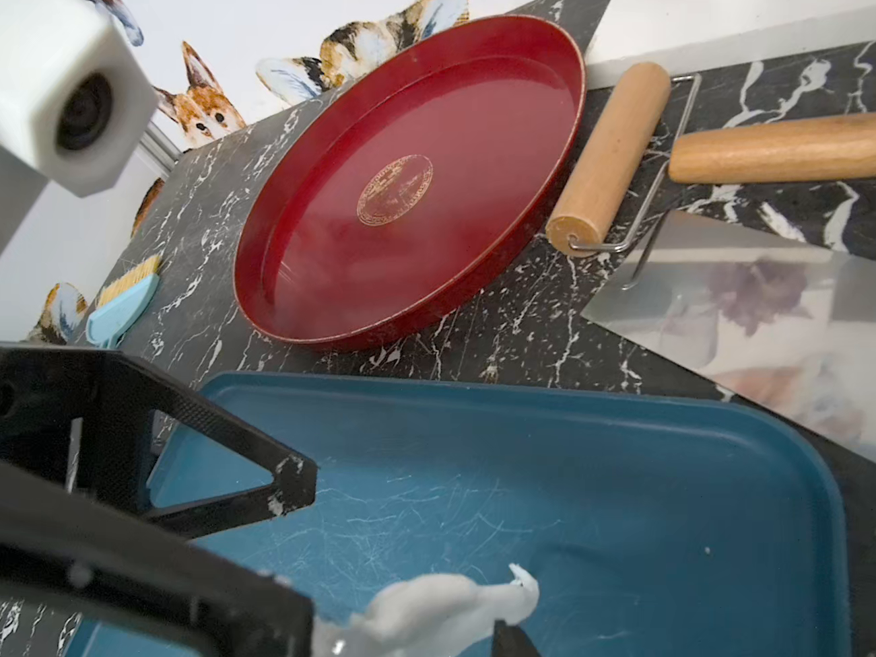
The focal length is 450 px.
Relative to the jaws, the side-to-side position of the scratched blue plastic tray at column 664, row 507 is 9.7 cm right.
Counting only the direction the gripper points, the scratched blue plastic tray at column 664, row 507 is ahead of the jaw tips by 7.5 cm.
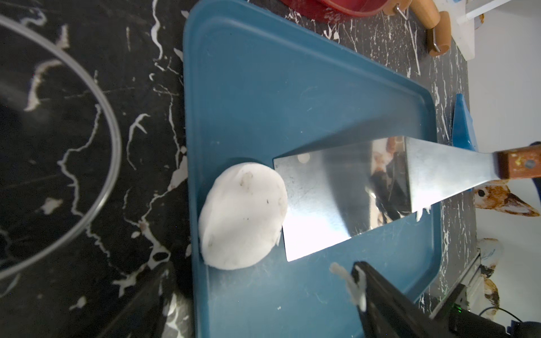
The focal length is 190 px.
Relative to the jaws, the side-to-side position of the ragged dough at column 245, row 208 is 1.2 cm left.
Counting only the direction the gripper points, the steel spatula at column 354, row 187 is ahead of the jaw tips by 8.0 cm.
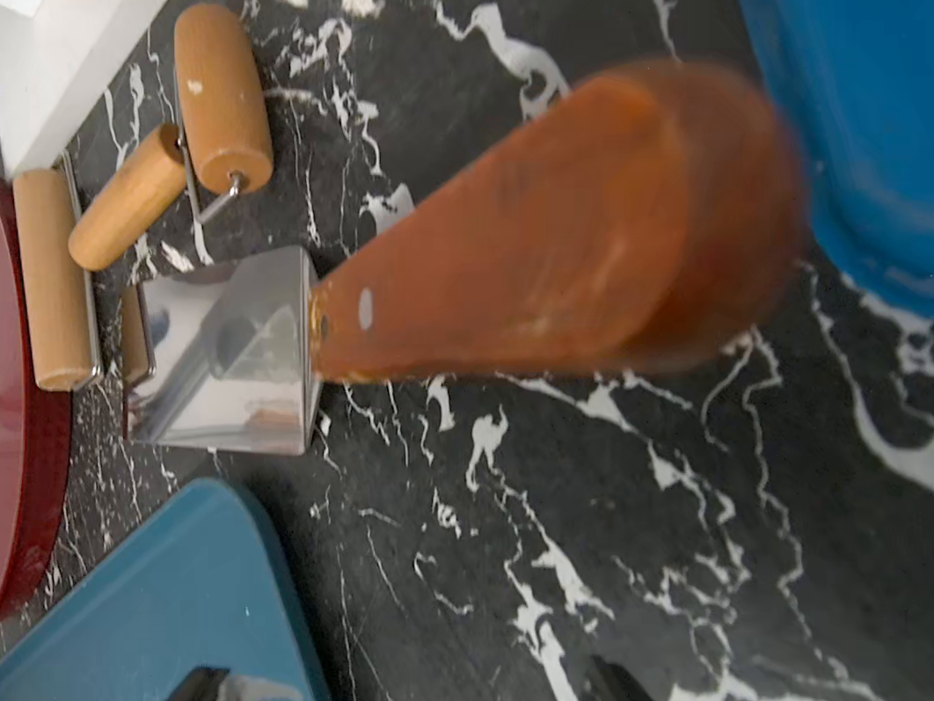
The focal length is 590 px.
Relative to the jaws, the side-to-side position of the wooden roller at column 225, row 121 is 6.5 cm left.
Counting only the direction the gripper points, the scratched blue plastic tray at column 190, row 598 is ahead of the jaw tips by 11.8 cm.
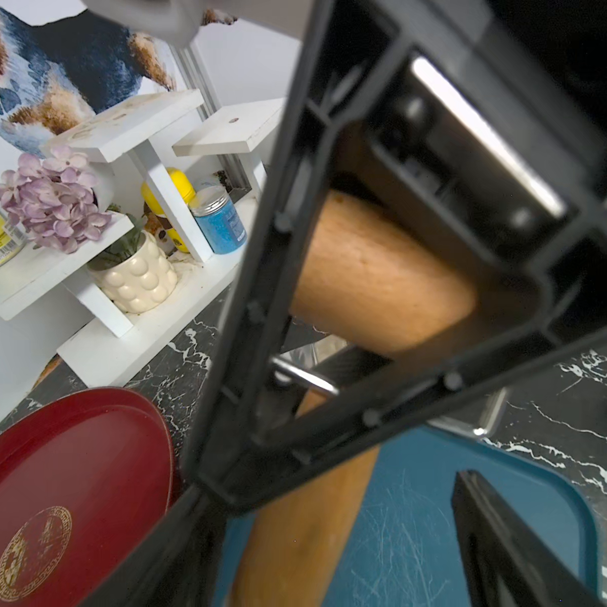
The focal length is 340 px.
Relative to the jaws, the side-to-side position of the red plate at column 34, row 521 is 31.2 cm left.
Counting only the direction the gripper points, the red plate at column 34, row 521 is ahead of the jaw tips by 14.7 cm.
